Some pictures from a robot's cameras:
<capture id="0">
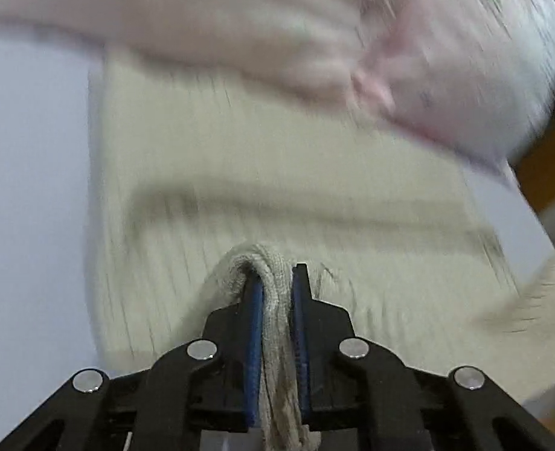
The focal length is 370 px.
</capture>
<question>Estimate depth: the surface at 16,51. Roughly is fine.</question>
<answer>The distance from the camera to the surface at 16,51 is 26 cm.</answer>
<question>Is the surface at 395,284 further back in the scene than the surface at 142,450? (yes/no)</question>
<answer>yes</answer>
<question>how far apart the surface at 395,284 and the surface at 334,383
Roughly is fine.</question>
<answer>The surface at 395,284 and the surface at 334,383 are 27 cm apart.</answer>
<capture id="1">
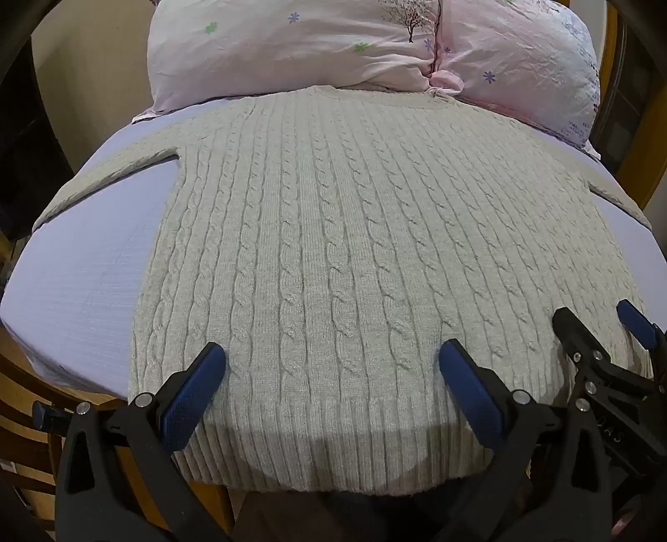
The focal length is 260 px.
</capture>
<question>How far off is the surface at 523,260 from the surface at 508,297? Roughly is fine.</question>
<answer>The real-world distance between the surface at 508,297 and the surface at 523,260 is approximately 4 cm.</answer>
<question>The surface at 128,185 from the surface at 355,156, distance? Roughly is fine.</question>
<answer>Measured point to point, the surface at 128,185 and the surface at 355,156 are 25 cm apart.</answer>
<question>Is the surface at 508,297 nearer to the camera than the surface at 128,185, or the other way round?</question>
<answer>Measured from the camera, the closer of the surface at 128,185 and the surface at 508,297 is the surface at 508,297.</answer>
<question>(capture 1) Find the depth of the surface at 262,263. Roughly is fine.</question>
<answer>The distance from the camera to the surface at 262,263 is 14 cm.</answer>
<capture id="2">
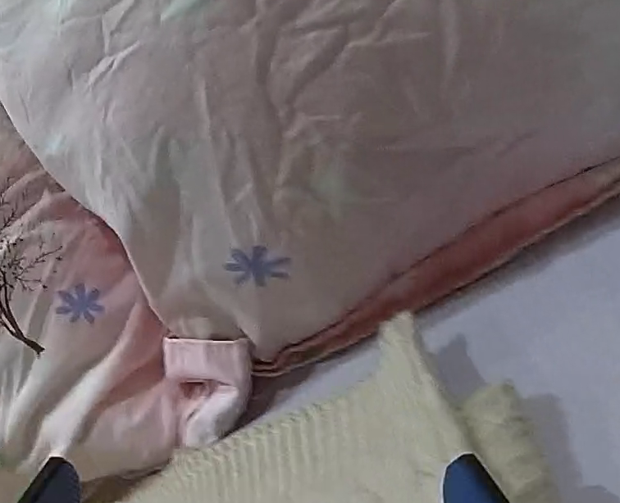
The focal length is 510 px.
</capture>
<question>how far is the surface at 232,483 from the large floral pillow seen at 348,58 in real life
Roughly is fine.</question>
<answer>distance from the large floral pillow seen at 348,58 to the surface at 232,483 is roughly 20 cm</answer>
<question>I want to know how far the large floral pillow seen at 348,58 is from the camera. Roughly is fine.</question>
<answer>From the viewpoint of this photo, the large floral pillow seen at 348,58 is 15 cm away.</answer>
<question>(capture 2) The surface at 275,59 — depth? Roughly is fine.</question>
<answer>The surface at 275,59 appears at a camera distance of 16 cm.</answer>
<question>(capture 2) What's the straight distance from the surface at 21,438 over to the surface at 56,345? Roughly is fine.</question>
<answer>The Euclidean distance from the surface at 21,438 to the surface at 56,345 measures 7 cm.</answer>
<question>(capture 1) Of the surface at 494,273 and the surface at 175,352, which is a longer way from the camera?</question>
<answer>Out of the surface at 494,273 and the surface at 175,352, the one further from the camera is the surface at 494,273.</answer>
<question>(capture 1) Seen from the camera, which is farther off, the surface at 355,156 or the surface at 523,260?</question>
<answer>Of the pair the surface at 355,156 and the surface at 523,260, the one farther out is the surface at 355,156.</answer>
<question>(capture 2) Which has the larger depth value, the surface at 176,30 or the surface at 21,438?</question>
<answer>Of the surface at 176,30 and the surface at 21,438, the one with the larger depth is the surface at 21,438.</answer>
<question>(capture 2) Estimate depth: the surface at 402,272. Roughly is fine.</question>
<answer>Relative to the camera, the surface at 402,272 sits at a depth of 21 cm.</answer>
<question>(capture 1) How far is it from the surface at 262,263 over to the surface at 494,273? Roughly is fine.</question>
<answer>Straight-line distance, the surface at 262,263 to the surface at 494,273: 14 cm.</answer>
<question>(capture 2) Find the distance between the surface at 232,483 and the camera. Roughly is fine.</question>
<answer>The surface at 232,483 sits 23 cm from the camera.</answer>
